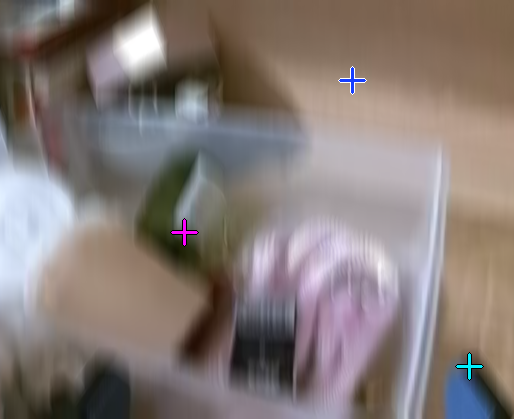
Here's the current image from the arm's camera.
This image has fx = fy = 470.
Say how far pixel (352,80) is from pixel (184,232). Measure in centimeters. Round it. Approx. 17 cm
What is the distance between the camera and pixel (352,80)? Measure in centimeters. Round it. Approx. 33 cm
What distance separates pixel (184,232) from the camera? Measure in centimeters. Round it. Approx. 25 cm
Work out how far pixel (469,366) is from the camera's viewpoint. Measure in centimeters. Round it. Approx. 10 cm
